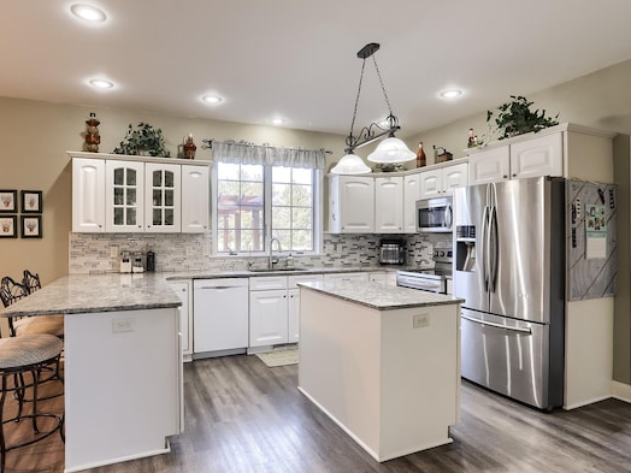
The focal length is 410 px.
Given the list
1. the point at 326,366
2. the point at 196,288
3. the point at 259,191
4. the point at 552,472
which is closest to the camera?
the point at 552,472

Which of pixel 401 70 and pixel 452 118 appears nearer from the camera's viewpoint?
pixel 401 70

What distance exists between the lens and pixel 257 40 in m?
2.93

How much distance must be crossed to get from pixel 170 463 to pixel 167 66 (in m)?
2.94

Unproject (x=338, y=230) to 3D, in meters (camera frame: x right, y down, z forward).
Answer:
(0.30, -0.08, 5.27)

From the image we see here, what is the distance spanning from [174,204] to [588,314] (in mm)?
3996

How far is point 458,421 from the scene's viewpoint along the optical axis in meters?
2.63

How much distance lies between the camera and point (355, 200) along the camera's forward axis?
5297mm

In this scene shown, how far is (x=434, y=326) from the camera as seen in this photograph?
2536 mm

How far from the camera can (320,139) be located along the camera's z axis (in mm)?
5459

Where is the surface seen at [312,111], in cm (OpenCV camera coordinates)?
(-4, -140, 455)

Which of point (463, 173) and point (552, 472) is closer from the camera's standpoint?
point (552, 472)

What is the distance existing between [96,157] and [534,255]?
4.10 metres

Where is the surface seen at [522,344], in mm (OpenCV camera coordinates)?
(1607, 846, 3222)

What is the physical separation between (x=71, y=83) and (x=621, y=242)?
4.95 meters

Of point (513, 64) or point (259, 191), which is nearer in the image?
point (513, 64)

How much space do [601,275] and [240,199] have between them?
3.75 m

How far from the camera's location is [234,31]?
2.80 metres

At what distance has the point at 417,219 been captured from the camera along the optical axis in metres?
5.01

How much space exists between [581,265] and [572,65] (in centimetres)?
164

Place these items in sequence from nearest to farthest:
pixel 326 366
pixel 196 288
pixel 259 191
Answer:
pixel 326 366 < pixel 196 288 < pixel 259 191

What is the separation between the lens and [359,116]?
15.6 feet

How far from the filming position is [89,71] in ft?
11.2
